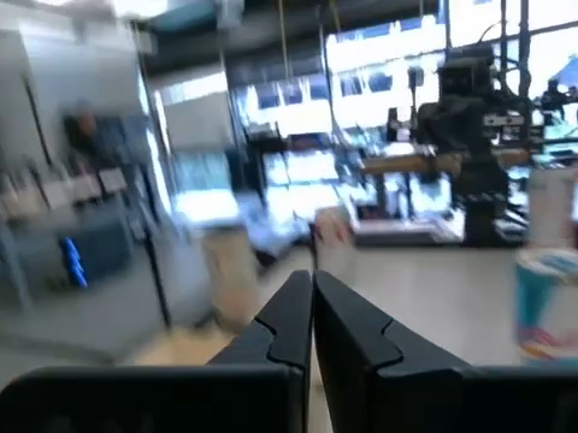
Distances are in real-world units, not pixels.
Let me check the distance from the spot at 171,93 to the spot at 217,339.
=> 4.504 m.
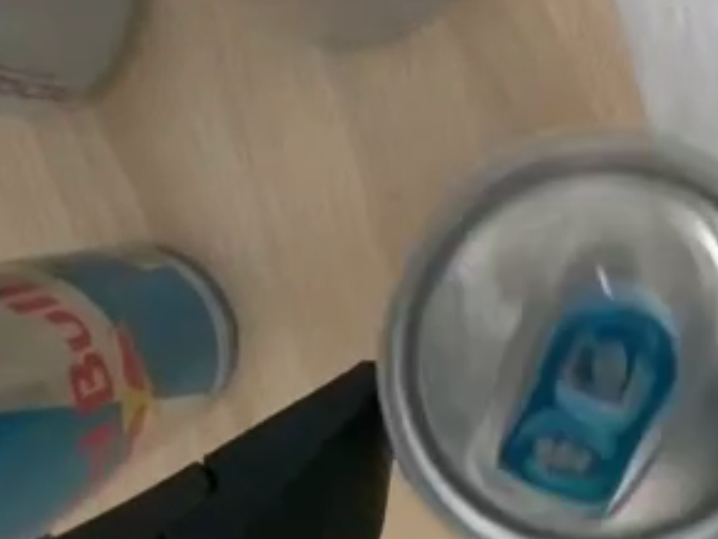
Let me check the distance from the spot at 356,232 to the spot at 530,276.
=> 0.143 m.
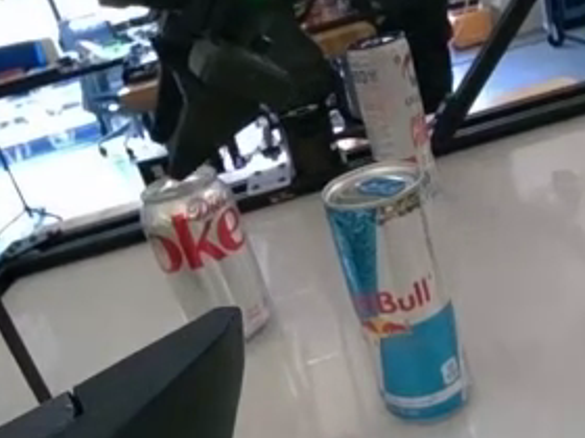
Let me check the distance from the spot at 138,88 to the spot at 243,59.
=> 1.707 m.
